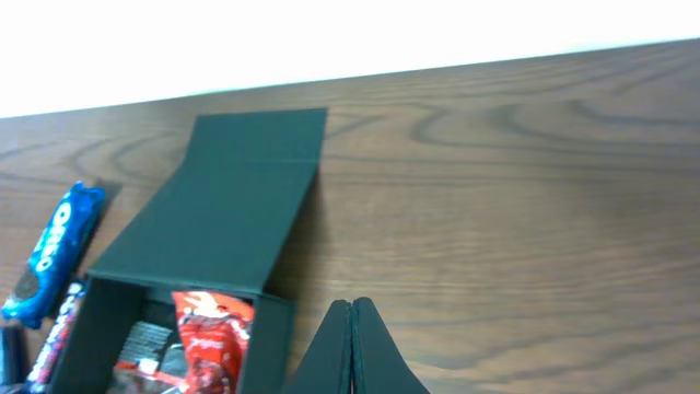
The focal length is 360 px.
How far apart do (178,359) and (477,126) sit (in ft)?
1.339

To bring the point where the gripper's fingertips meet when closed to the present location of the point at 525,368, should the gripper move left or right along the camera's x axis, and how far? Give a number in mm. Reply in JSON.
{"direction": "right", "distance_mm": 153}

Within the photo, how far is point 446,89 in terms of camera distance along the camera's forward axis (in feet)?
1.390

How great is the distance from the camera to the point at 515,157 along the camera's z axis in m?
0.371

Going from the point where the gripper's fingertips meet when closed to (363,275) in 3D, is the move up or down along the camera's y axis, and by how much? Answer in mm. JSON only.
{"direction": "down", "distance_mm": 48}

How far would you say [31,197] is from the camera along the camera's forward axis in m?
0.544

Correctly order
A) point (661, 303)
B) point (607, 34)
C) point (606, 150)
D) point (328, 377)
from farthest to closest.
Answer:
1. point (607, 34)
2. point (606, 150)
3. point (661, 303)
4. point (328, 377)

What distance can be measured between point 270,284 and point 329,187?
126 millimetres

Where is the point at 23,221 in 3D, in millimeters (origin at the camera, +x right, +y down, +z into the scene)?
(-485, 40, 527)

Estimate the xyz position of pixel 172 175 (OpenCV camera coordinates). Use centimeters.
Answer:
(-22.7, -2.5, 46.1)

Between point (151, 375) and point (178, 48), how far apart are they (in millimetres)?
407

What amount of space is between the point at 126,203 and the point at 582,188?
0.553 m

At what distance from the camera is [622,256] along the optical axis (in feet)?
1.024

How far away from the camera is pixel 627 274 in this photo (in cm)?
30.6

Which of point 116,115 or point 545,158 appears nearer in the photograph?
point 545,158

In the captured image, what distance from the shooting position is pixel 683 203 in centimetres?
31.5

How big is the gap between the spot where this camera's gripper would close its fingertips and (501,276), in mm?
281

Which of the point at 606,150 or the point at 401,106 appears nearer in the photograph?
the point at 606,150

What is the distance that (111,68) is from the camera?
1.746ft

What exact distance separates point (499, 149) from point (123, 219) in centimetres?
48.4

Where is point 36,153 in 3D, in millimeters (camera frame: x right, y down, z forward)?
(-512, -68, 580)

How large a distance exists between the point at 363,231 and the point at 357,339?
1.026 ft

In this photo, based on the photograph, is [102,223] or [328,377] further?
[102,223]

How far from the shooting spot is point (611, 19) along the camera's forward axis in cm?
37.5

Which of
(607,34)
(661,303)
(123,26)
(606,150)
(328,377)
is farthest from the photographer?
(123,26)

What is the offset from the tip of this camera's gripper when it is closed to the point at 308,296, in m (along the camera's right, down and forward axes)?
(-0.039, 0.071, 0.278)

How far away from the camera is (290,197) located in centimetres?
37.5
